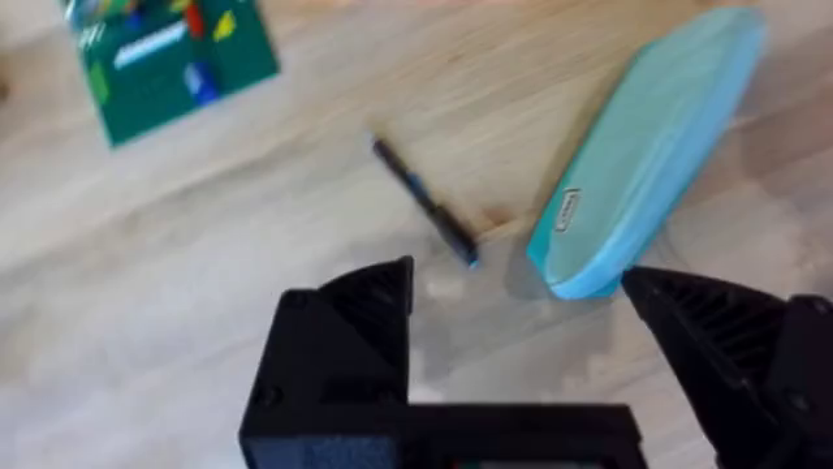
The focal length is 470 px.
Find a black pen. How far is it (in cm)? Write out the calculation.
Pixel: (456, 235)
Endpoints: (371, 141), (477, 260)
Apparent span = sqrt((477 - 371)^2 + (260 - 141)^2) = 159 px
True span ≈ 13.2 cm
Distance = focal length * true span / apparent span = 470 * 13.2 / 159 = 39.0 cm
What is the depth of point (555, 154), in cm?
39.7
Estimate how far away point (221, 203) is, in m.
0.410
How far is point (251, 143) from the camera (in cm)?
41.4
